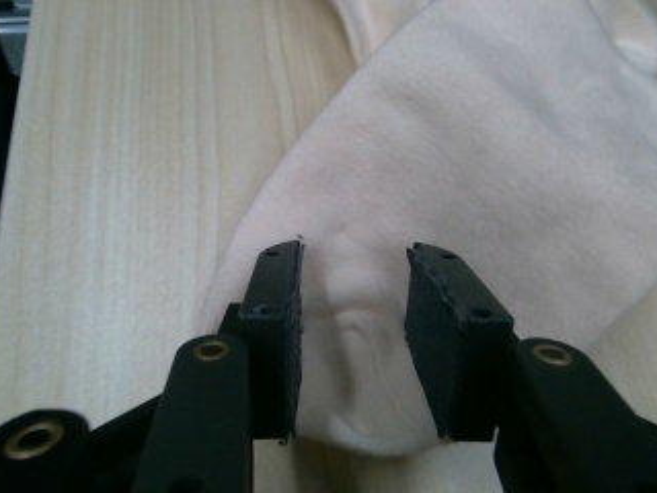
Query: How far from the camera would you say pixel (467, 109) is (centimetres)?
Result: 12.2
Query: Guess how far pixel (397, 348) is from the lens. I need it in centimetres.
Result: 9.1
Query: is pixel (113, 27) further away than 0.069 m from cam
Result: Yes
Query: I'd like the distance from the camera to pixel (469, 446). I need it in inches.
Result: 3.5
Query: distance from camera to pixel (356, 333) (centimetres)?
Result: 9.1
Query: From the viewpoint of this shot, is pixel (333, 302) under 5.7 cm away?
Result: No
